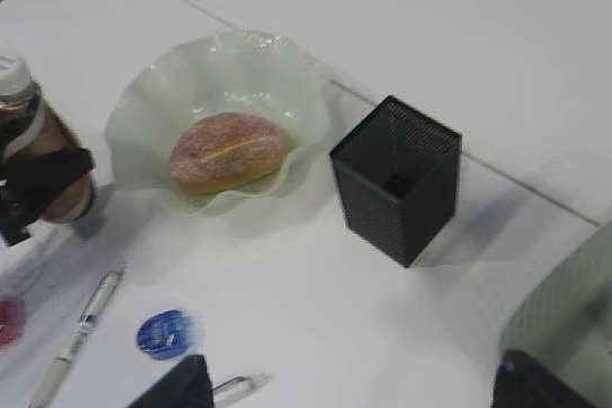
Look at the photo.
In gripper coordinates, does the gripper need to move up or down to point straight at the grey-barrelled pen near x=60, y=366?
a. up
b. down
b
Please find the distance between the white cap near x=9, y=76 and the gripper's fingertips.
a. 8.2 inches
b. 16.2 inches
b
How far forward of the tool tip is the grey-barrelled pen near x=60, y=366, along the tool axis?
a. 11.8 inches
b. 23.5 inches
a
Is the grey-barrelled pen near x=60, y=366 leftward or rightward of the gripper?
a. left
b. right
a
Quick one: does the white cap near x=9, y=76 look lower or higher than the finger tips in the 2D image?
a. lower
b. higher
b
